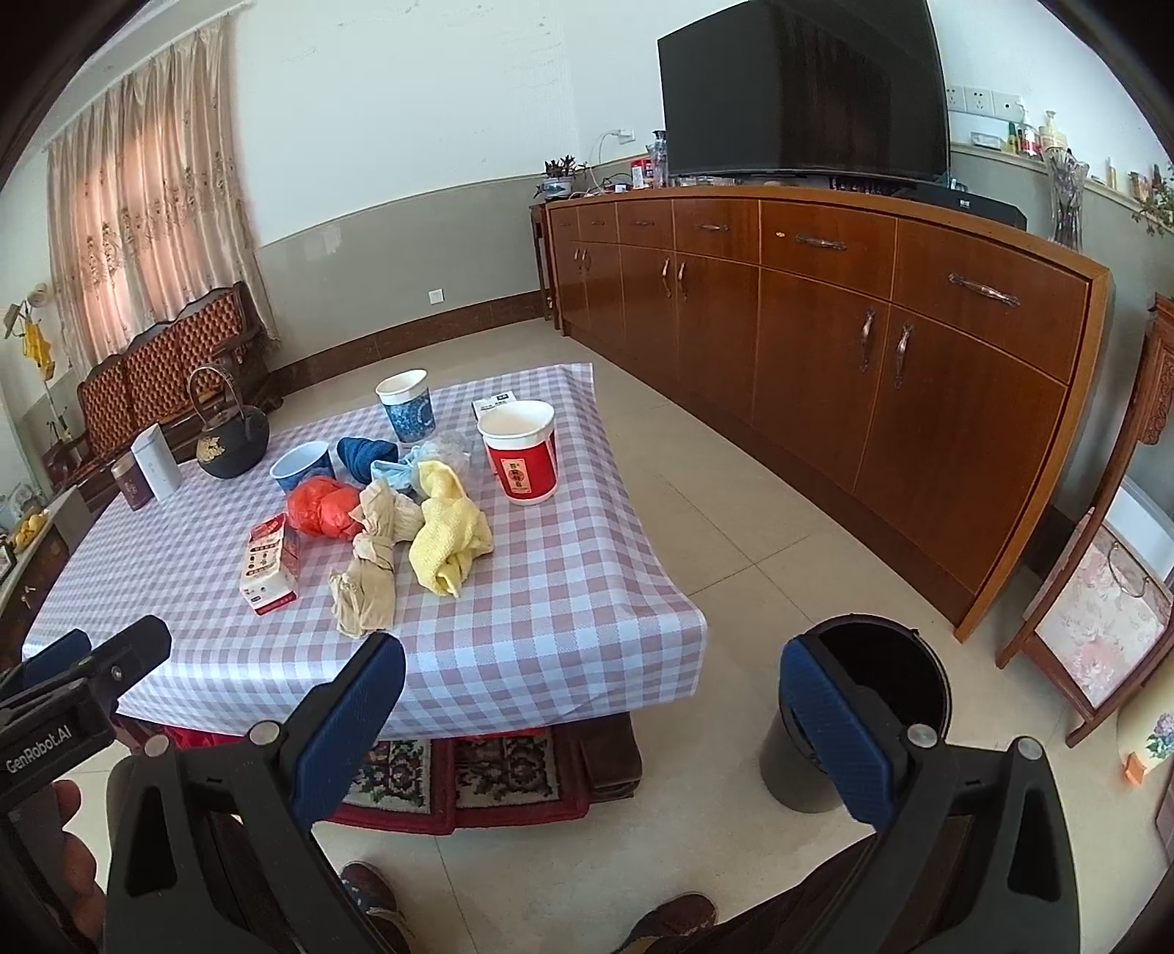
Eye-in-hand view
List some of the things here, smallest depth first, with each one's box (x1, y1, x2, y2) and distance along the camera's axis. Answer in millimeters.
1. beige cloth: [329, 479, 424, 638]; 309 mm
2. red and white carton: [240, 514, 299, 616]; 321 mm
3. yellow cloth: [409, 461, 493, 597]; 321 mm
4. red paper cup: [478, 401, 558, 505]; 362 mm
5. red plastic bag: [287, 475, 362, 539]; 383 mm
6. dark blue cloth: [336, 437, 399, 485]; 466 mm
7. blue paper cup: [376, 369, 436, 444]; 495 mm
8. blue paper cup: [269, 440, 335, 494]; 495 mm
9. black trash can: [759, 614, 952, 814]; 507 mm
10. black teapot: [188, 364, 270, 479]; 528 mm
11. brown wooden cabinet: [753, 269, 889, 492]; 854 mm
12. brown wooden cabinet: [674, 254, 759, 421]; 1119 mm
13. brown wooden cabinet: [619, 246, 679, 383]; 1385 mm
14. brown wooden cabinet: [580, 242, 624, 348]; 1676 mm

